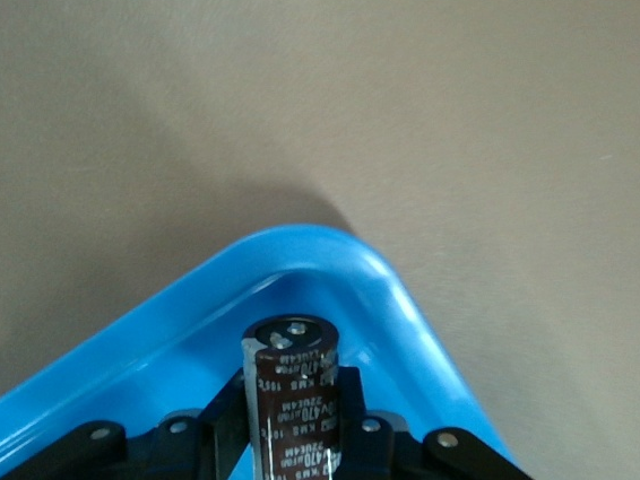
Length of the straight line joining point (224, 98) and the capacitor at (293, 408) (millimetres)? 102
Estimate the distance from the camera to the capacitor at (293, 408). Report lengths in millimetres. 126
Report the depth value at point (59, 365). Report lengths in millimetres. 133
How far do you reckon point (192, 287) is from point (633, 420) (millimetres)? 203
